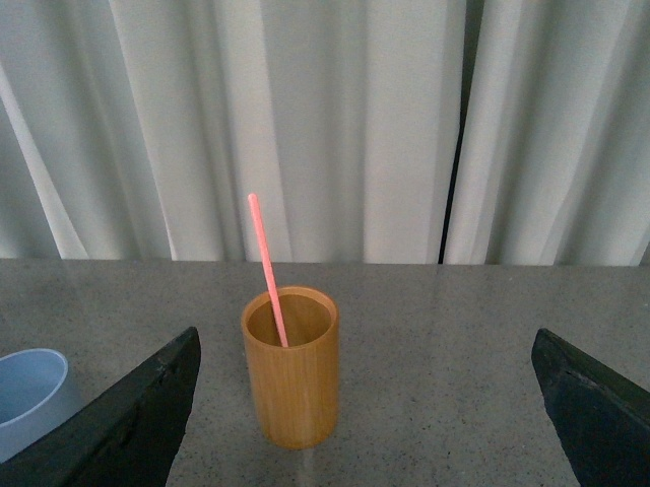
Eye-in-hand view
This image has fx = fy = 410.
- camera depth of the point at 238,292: 582mm
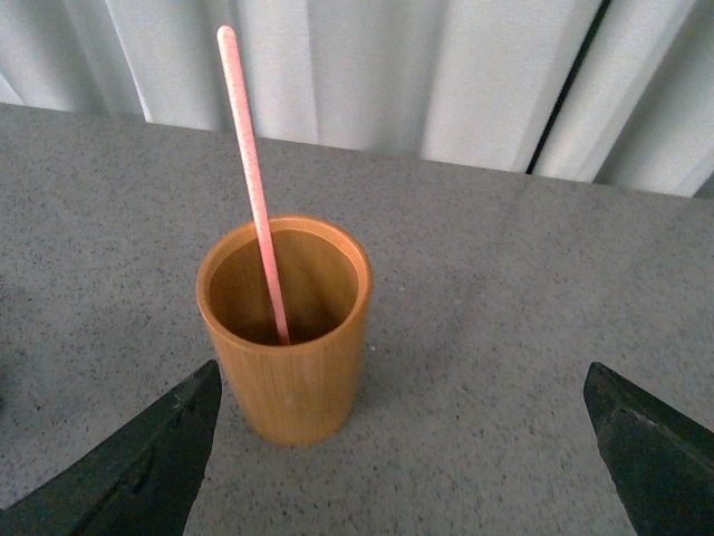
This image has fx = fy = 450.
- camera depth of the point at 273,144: 484mm
